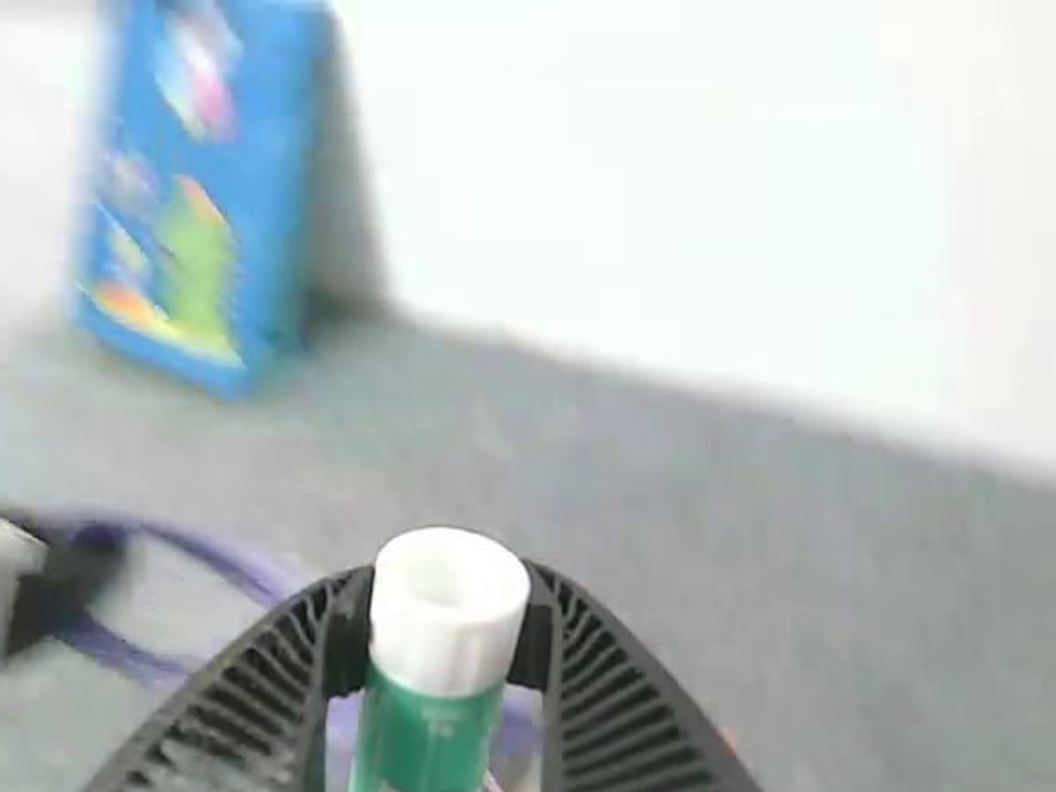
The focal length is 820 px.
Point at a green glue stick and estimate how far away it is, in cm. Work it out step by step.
Location: (429, 727)
Endpoints: (363, 695), (500, 713)
Span in pixels = √((500 − 363)² + (713 − 695)²) = 138 px
Physical span ≈ 2.0 cm
Depth = focal length × physical span ÷ span in pixels = 820 × 2.0 ÷ 138 = 11.9 cm
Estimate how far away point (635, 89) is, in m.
0.473
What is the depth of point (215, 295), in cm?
59.7
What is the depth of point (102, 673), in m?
0.422
